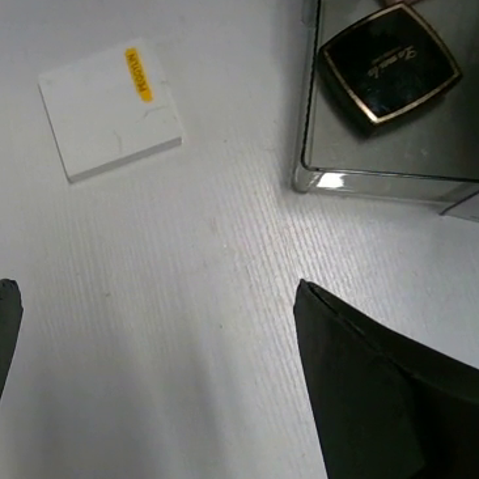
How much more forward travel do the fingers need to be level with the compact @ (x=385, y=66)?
19.2 centimetres.
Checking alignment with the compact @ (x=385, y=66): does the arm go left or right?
Right.
